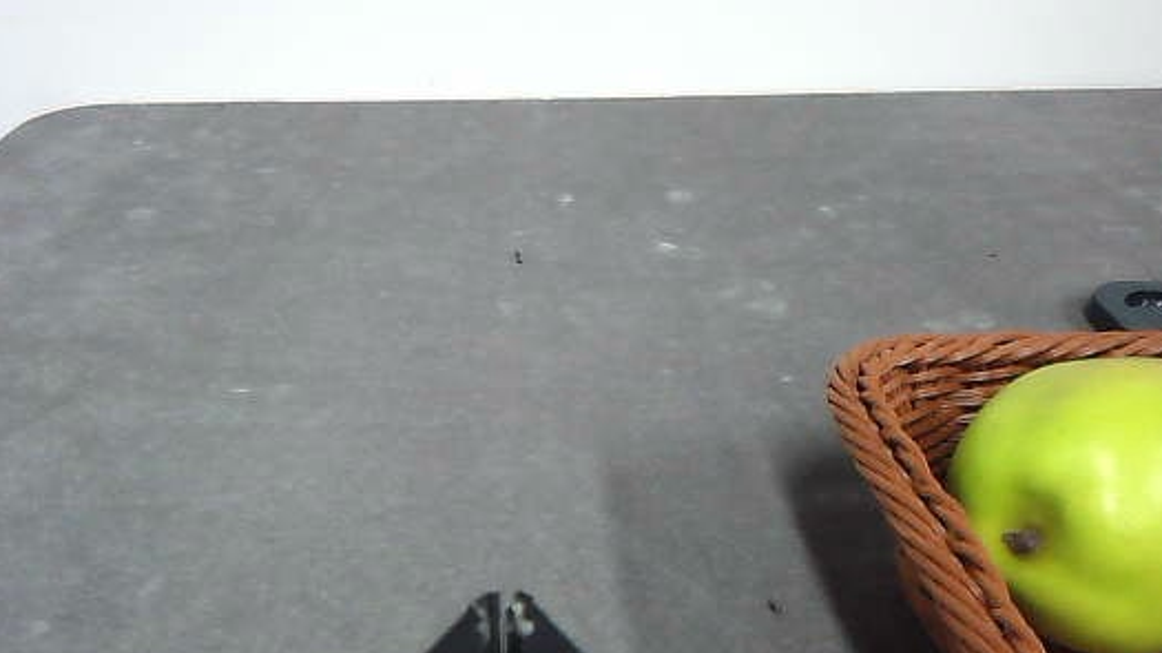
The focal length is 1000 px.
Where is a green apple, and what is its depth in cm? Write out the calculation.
Pixel: (1074, 465)
Edges: (1071, 364), (1071, 645)
Size in pixels = 645 - 364 = 281 px
Physical size ~ 7.1 cm
Distance from the camera = focal length * physical size / size in pixels = 1000 * 7.1 / 281 = 25.3 cm
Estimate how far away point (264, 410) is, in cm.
39.2
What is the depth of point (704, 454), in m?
0.366
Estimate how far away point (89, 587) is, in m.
0.309
